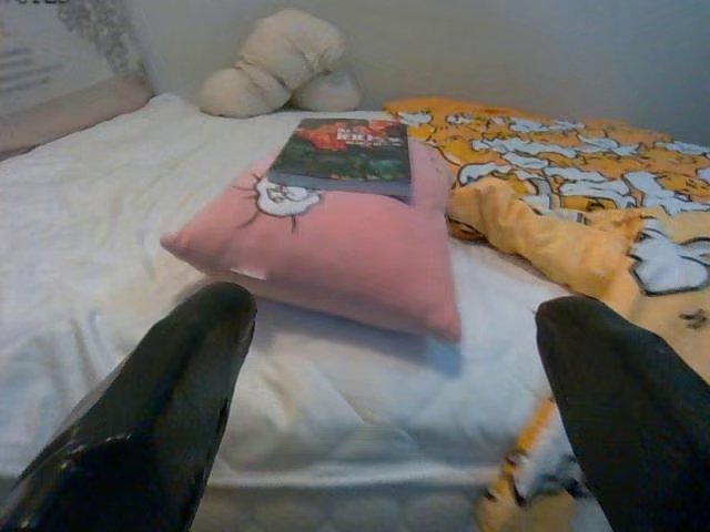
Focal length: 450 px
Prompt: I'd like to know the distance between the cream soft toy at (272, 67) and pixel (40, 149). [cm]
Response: 61.4

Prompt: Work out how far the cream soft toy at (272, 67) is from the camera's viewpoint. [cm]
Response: 124.4

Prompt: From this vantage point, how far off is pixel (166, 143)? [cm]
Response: 95.6

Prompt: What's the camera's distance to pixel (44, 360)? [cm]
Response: 39.6

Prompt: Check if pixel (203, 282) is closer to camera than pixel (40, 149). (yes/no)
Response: Yes

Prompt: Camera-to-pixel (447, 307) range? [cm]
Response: 39.8

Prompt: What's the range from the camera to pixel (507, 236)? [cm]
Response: 54.8

